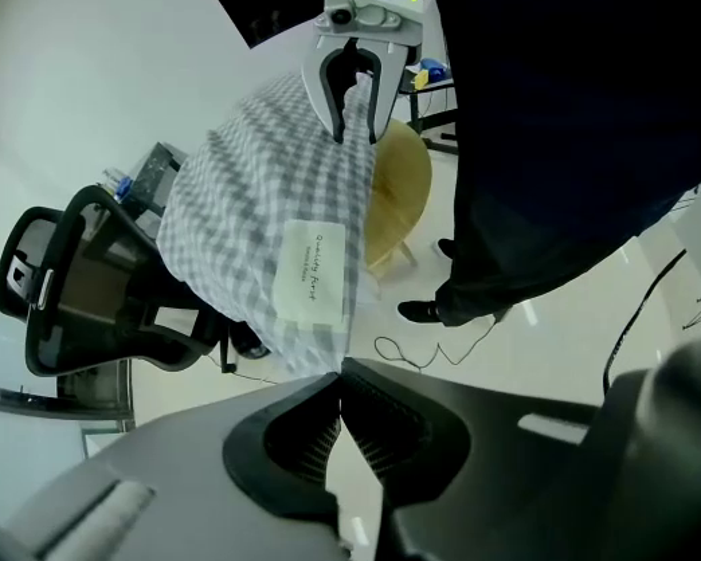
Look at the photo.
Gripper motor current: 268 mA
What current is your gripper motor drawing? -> My gripper motor is drawing 268 mA.
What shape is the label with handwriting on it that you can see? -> It is roughly rectangular.
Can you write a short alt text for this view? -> A gripper's view of a checkered cloth, an office chair, another gripper and a person in dark clothes in a pale room.
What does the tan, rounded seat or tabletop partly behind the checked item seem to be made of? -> It seems to be made of wood.
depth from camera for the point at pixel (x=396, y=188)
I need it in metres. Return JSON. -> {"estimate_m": 0.385}
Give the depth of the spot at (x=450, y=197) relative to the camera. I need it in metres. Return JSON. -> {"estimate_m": 1.114}
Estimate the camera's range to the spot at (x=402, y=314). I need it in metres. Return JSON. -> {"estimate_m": 0.963}
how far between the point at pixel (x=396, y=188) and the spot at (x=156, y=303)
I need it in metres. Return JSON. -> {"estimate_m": 0.765}
